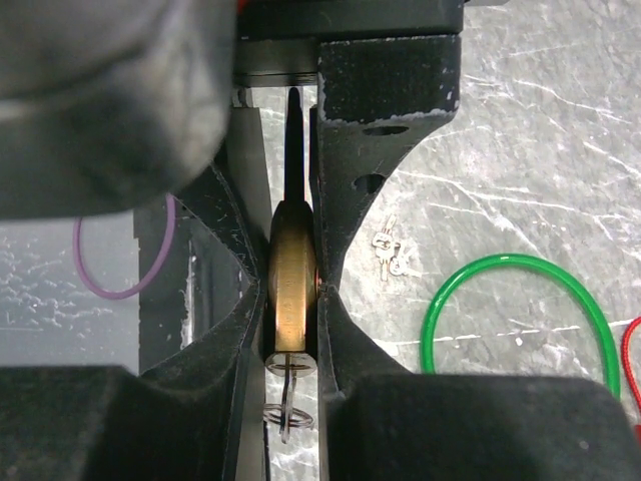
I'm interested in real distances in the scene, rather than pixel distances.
Query: So how far is the spot at pixel (x=438, y=142) from the spot at pixel (x=356, y=252)?
Result: 15.4 centimetres.
Query: What's the range from the camera to the spot at pixel (x=194, y=335)?
Result: 44.3 centimetres.
Query: I'd like the distance from the camera to the spot at pixel (x=207, y=260).
Result: 46.1 centimetres.
Query: What's the camera's distance to the spot at pixel (x=356, y=252)?
Result: 46.0 centimetres.
